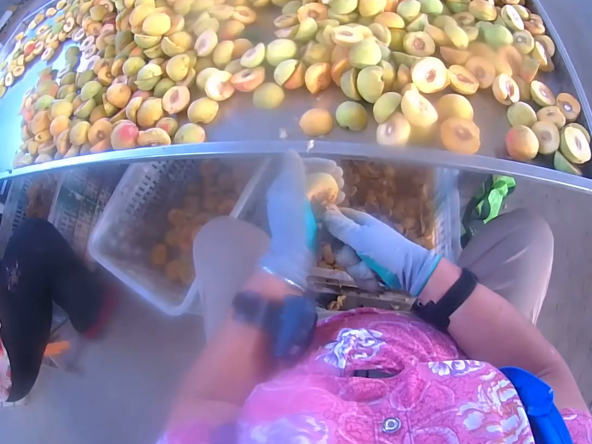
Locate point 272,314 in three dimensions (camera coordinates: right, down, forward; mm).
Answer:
(-25, 99, 351)

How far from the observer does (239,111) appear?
0.616 m

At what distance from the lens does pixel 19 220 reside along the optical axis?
3.255 feet

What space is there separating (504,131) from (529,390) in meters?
0.456

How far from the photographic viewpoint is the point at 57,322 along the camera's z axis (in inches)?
39.26

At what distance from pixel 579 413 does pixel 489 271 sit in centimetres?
28.0

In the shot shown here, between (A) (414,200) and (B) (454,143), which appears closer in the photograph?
(B) (454,143)

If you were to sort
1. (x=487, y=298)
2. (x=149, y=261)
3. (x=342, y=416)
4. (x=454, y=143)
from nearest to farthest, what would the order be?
(x=342, y=416)
(x=487, y=298)
(x=454, y=143)
(x=149, y=261)

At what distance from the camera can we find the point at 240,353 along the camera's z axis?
34.3cm

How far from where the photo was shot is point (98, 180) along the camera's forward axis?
104.1cm

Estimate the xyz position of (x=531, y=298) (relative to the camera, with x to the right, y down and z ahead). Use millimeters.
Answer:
(354, 101, 405)

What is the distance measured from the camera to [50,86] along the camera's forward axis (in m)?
0.758

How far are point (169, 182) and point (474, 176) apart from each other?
787mm

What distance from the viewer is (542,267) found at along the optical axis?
41.8 centimetres

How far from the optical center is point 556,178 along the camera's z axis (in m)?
0.421

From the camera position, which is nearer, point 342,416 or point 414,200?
point 342,416

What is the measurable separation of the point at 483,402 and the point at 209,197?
32.88 inches

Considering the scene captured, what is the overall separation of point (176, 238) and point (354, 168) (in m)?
0.530

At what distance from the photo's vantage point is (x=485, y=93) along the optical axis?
0.539 metres

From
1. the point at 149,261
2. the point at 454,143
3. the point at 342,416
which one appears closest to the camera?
the point at 342,416

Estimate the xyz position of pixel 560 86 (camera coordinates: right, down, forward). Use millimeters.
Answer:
(555, -315, 506)

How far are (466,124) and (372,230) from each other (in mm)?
275
